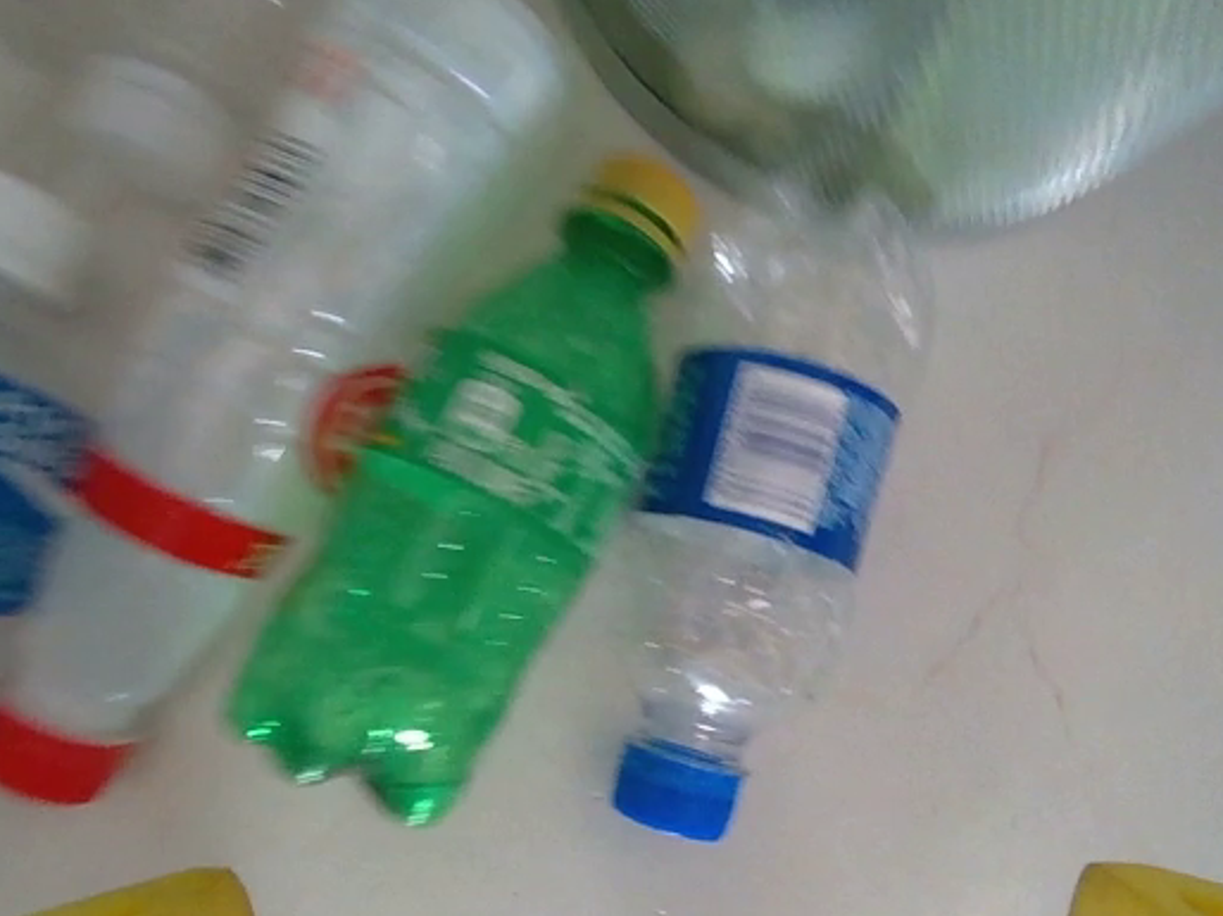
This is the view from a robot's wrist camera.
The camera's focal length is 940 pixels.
**Question:** If a robot asked for the item further left, in the camera's view, chose wrongly, which did it take, the red cap seen at x=32, y=760 or the white bottle seen at x=810, y=296?
**Answer:** the white bottle

**Question:** If this photo were mirrored left-to-right, would the green bottle seen at x=486, y=496 then appear to the left of the white bottle seen at x=810, y=296?
**Answer:** no

**Question:** Shove the green bottle seen at x=486, y=496 away from the blue cap seen at x=676, y=788: does it go left or right in this picture?
**Answer:** left

**Question:** Zoomed in at the top of this image and scrolling down, which of the white bottle seen at x=810, y=296 or the red cap seen at x=32, y=760 comes into view first?
**Answer:** the white bottle

